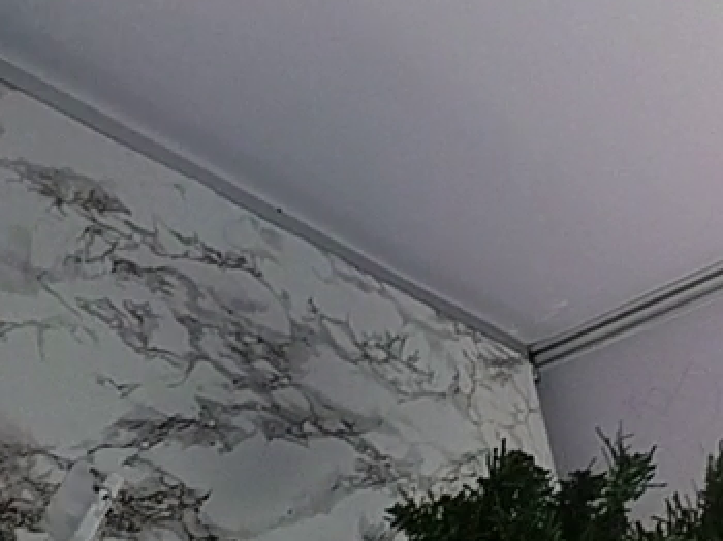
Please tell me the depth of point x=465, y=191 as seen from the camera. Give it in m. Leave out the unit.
0.731
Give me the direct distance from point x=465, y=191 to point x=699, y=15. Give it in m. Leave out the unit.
0.302
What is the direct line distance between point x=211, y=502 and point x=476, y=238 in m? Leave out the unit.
0.464
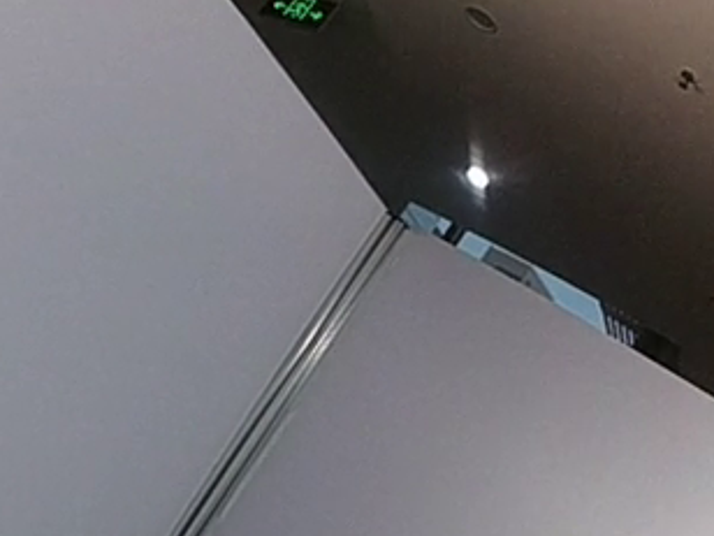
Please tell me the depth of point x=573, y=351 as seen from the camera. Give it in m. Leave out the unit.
0.989
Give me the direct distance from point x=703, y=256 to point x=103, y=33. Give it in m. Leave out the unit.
2.677
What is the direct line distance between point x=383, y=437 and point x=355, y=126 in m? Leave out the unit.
2.854
